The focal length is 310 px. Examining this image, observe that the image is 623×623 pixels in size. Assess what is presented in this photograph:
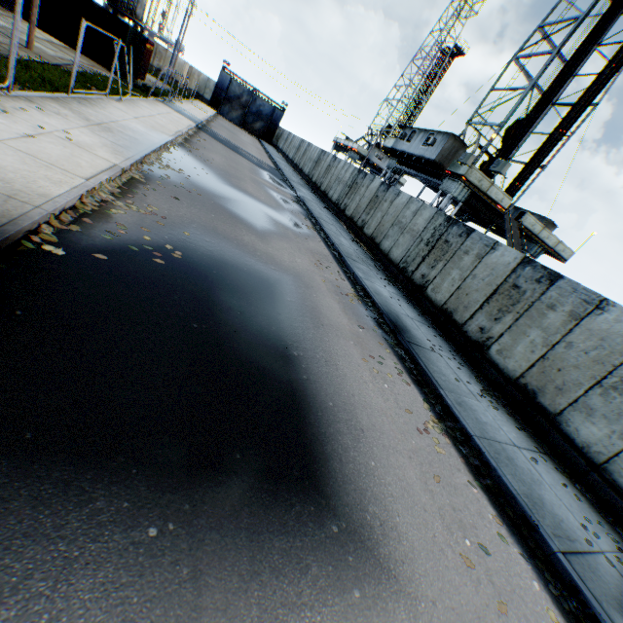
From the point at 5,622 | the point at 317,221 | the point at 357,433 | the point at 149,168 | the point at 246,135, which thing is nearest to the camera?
the point at 5,622

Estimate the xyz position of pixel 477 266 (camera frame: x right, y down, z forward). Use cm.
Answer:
(567, -155, 1064)

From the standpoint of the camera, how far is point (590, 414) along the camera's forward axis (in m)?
6.84

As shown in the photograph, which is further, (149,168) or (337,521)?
(149,168)

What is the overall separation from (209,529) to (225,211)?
8928mm

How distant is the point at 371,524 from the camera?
11.1 feet

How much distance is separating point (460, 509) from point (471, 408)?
3.03 metres

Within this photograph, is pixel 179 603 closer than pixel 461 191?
Yes

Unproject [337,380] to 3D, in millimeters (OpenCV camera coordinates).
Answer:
(441, 1174, 5328)

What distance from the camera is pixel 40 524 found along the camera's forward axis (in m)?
2.04

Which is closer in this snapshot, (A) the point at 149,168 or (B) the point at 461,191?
(A) the point at 149,168

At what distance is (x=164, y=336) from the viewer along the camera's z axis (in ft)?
13.1

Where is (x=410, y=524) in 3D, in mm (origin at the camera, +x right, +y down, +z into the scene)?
(1158, 2494, 3652)

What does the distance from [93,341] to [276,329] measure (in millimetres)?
2839

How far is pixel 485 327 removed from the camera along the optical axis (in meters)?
9.64

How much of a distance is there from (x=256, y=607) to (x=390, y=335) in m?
6.95

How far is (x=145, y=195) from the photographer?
744 cm

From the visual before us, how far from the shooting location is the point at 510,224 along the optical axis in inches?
822

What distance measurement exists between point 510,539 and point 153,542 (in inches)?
186

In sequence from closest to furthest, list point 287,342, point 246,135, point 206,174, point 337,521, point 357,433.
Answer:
1. point 337,521
2. point 357,433
3. point 287,342
4. point 206,174
5. point 246,135

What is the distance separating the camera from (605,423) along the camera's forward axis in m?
6.57

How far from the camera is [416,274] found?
13094 mm

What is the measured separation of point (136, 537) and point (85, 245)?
4139 mm
